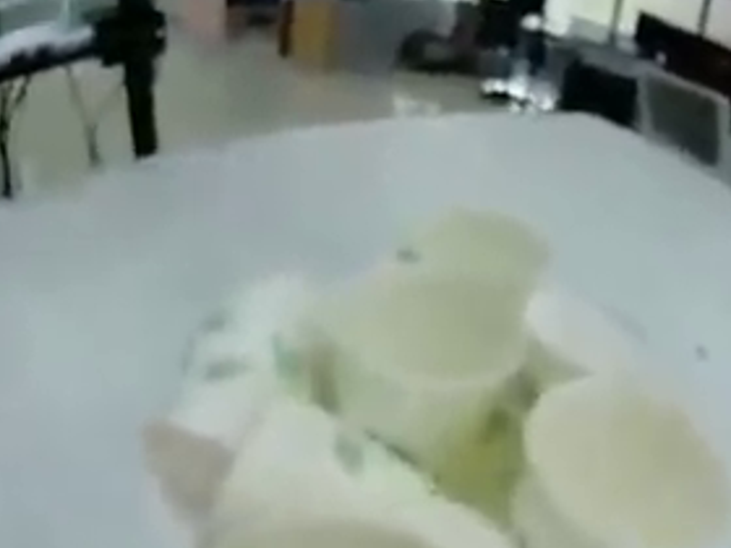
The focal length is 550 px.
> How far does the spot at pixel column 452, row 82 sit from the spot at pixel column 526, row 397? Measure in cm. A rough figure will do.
520
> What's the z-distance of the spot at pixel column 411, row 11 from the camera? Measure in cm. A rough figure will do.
472
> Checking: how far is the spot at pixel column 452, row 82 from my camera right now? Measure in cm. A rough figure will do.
497
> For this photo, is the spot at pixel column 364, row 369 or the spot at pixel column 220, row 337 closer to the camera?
spot at pixel column 364, row 369
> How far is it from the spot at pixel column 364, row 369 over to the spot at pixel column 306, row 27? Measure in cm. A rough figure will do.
512
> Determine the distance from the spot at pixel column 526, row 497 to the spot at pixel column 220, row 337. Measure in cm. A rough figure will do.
13
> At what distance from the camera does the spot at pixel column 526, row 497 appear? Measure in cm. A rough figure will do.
15
